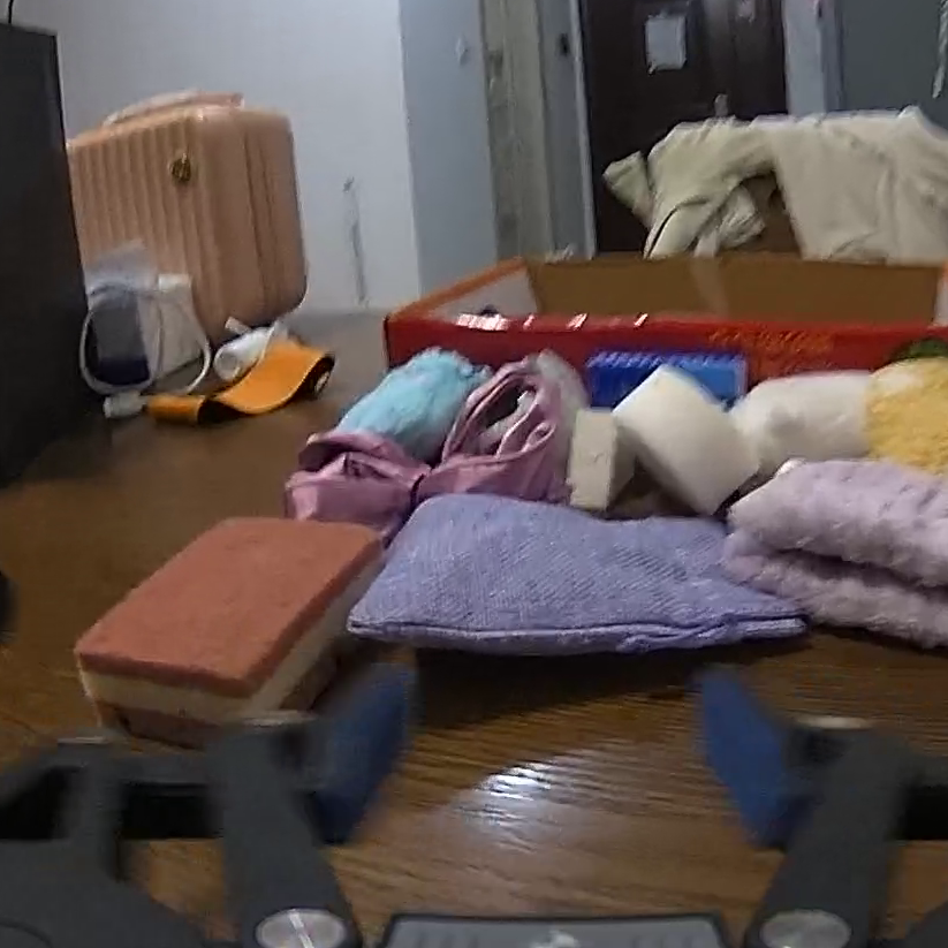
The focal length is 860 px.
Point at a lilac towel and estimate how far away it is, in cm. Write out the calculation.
Location: (482, 571)
Edge pixels: (387, 562), (791, 608)
Apparent size = √((791 - 387)² + (608 - 562)²) = 407 px
Actual size ≈ 12.9 cm
Depth = focal length × actual size / apparent size = 860 × 12.9 / 407 = 27.3 cm
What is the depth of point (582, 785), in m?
0.216
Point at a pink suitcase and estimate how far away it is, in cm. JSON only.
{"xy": [187, 176], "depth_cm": 69.4}
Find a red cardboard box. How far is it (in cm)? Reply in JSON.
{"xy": [635, 295], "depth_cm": 64.0}
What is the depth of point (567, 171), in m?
4.590
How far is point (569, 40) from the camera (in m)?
4.462
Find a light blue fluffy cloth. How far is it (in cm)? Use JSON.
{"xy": [417, 404], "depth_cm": 38.8}
